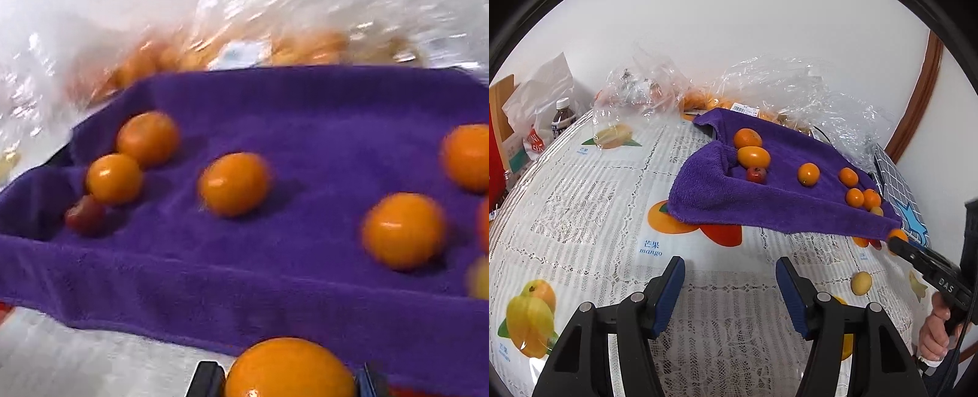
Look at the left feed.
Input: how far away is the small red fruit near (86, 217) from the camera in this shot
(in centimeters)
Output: Approx. 25.6 centimeters
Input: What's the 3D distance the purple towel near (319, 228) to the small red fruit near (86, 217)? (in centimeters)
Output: Approx. 13.1 centimeters
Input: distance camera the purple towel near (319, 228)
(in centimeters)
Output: Approx. 22.5 centimeters
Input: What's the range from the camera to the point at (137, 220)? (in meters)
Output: Approx. 0.265 meters
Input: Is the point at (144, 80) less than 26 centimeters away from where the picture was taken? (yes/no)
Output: No
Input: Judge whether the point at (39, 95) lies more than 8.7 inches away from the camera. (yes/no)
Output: Yes
